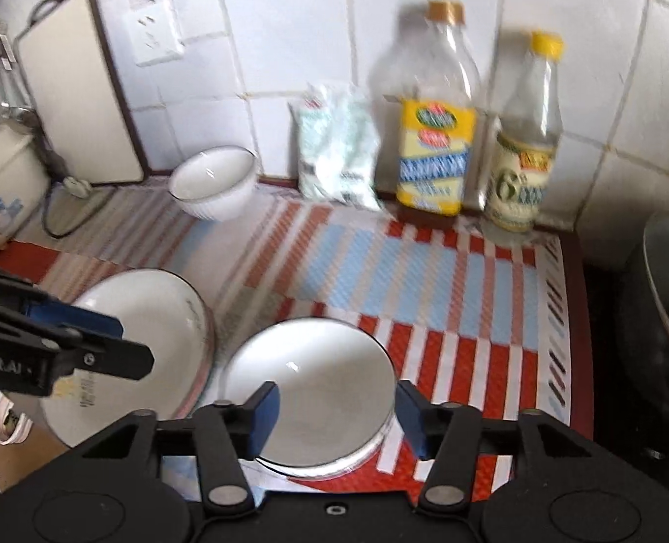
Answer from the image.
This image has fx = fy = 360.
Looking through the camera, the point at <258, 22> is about 34 cm away.
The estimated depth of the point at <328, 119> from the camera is 40 cm.
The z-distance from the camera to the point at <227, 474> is 6 cm.
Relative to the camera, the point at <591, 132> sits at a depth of 31 cm.
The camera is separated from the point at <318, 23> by 33 cm.
